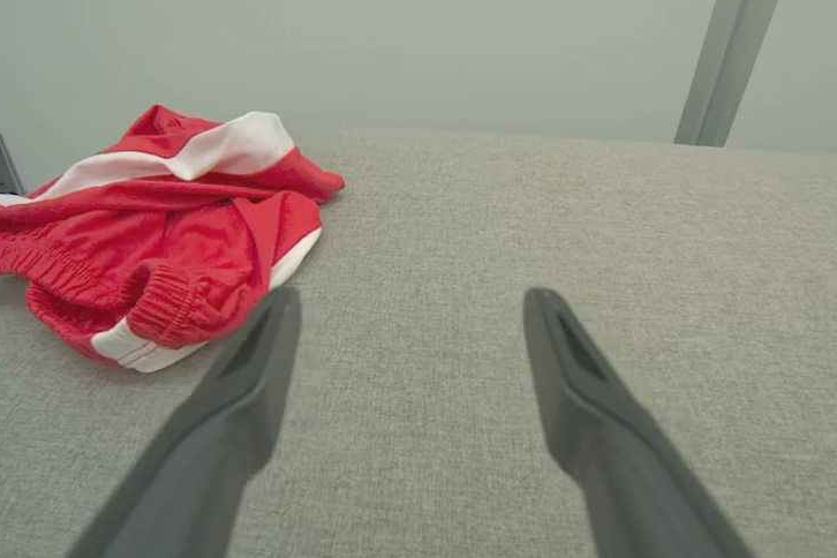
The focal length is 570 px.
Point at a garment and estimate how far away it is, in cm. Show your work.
Pixel: (171, 228)
Opposite edges: (27, 300), (312, 163)
Span in the image = √((312 − 27)² + (300 − 163)²) = 316 px
Physical span ≈ 15.7 cm
Distance = focal length × physical span / span in the image = 570 × 15.7 / 316 = 28.3 cm
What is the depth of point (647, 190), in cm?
35.8
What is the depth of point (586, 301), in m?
0.266
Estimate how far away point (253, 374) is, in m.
0.083
